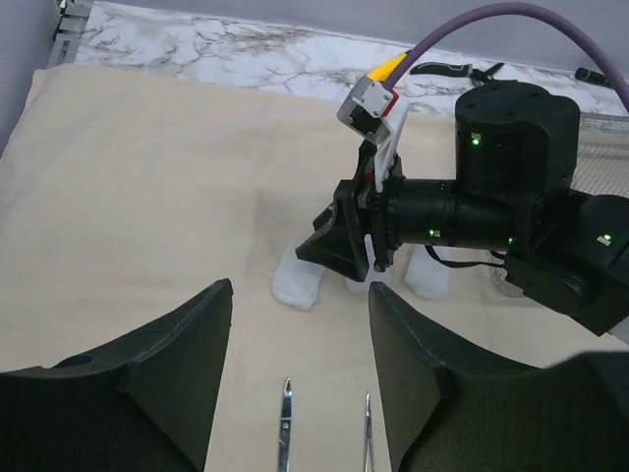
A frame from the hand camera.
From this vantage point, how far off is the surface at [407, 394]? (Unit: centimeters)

8.8 centimeters.

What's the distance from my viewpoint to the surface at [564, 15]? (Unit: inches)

Maybe 22.0 inches.

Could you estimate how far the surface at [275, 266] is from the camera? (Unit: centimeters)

44.7 centimeters or so.

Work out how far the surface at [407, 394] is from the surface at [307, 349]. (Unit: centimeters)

Somewhere around 34.4 centimeters.

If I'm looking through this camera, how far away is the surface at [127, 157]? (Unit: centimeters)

Approximately 46.7 centimeters.

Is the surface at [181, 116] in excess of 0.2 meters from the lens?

yes

